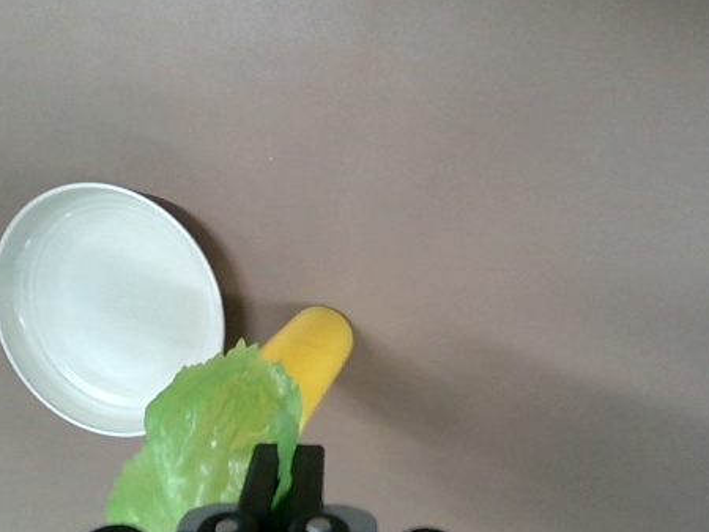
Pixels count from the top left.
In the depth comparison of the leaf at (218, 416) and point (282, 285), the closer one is the leaf at (218, 416).
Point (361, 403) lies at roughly 45.0 cm from the camera.
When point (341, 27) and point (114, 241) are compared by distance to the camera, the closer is point (341, 27).
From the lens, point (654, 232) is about 38.5 cm away.
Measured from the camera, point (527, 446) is 43.0 cm away.
